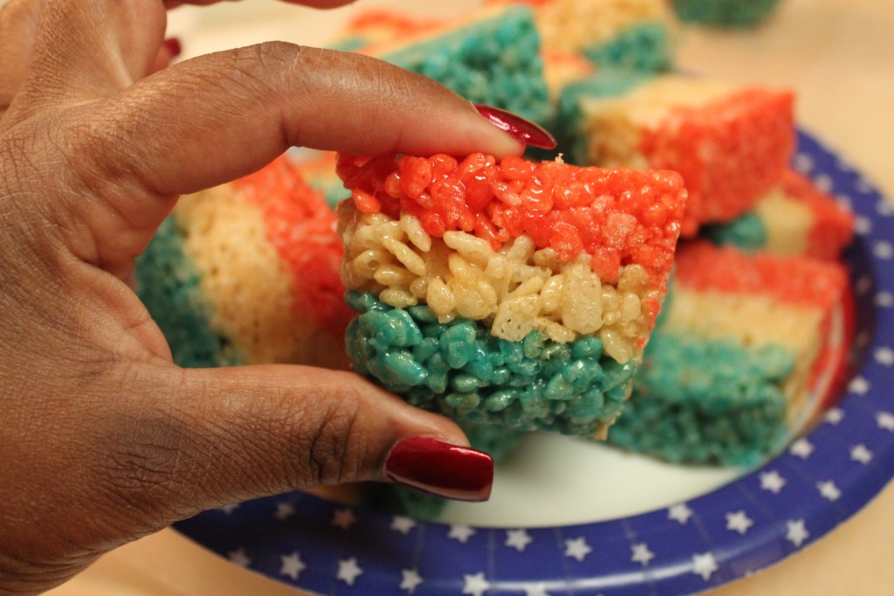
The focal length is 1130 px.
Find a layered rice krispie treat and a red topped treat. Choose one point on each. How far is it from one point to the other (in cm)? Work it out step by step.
Layered rice krispie treat: at (507, 283), depth ≈ 17.6 cm
Red topped treat: at (531, 204), depth ≈ 17.4 cm
Difference in the image plane ≈ 1.3 cm
Depth difference = 17.6 − 17.4 = 0.2 cm
Total distance = √(difference in the image plane² + depth difference²) = √(1.3² + 0.2²) = 1.3 cm
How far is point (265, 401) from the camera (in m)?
0.168
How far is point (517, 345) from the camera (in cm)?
17.9
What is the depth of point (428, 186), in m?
0.172
